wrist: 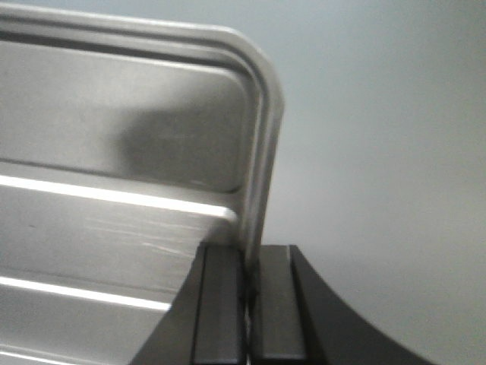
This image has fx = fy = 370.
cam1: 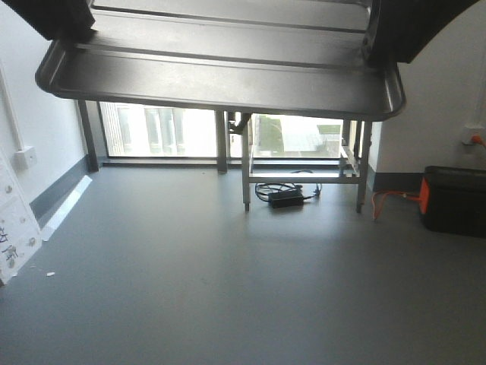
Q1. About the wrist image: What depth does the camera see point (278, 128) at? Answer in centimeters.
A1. 10.1

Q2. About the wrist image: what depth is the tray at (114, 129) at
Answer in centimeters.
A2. 11.5

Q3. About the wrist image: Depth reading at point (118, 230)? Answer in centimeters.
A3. 12.6

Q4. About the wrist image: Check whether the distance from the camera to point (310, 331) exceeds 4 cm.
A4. Yep

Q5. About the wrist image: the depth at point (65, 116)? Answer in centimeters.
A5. 11.6

